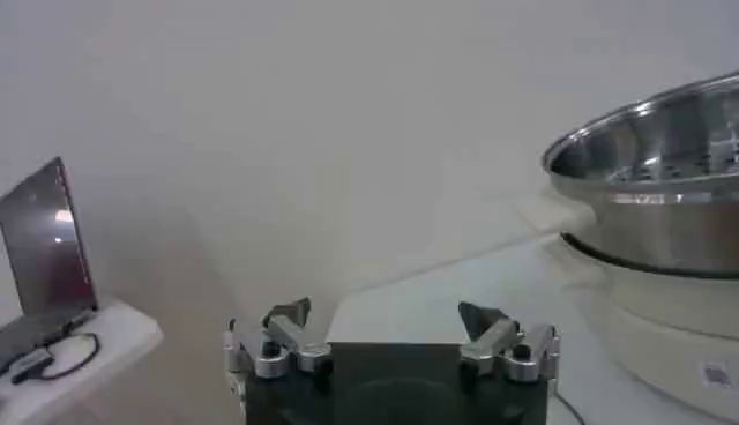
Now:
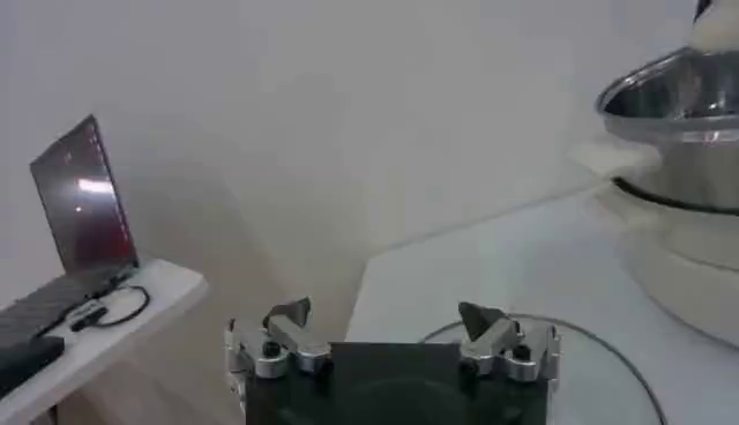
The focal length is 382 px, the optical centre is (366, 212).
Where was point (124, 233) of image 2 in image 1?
[84, 276]
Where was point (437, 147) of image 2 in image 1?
[405, 191]
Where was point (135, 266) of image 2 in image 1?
[93, 309]
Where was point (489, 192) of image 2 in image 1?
[457, 235]
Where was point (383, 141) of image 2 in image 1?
[353, 184]
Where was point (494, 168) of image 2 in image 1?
[461, 211]
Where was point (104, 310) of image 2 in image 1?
[50, 360]
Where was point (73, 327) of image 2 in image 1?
[15, 379]
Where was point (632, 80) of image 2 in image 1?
[575, 137]
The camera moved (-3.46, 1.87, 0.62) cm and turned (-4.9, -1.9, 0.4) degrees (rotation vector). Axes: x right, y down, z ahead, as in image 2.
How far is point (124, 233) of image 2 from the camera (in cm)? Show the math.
In image 1: (84, 276)
Lens distortion: small
Corrected for the turn = (84, 276) rotated by (4.9, 1.9, -0.4) degrees = (106, 244)
Shift in x = 106 - 124 = -18 px
Pixels from centre = 106 - 366 = -260 px
Depth = (focal length * move right - pixels from centre * move ahead) / shift = (382 * (-3.46) - (-260) * 0.62) / (-18) = (-1321.72 - (-161.2)) / (-18) = -1160.52 / (-18) = 64.5 cm
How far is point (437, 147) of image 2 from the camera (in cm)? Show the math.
In image 1: (405, 191)
Lens distortion: small
Corrected for the turn = (405, 191) rotated by (4.9, 1.9, -0.4) degrees = (418, 158)
Shift in x = 418 - 437 = -19 px
Pixels from centre = 418 - 366 = 52 px
Depth = (focal length * move right - pixels from centre * move ahead) / shift = (382 * (-3.46) - 52 * 0.62) / (-19) = (-1321.72 - 32.24) / (-19) = -1353.96 / (-19) = 71.3 cm
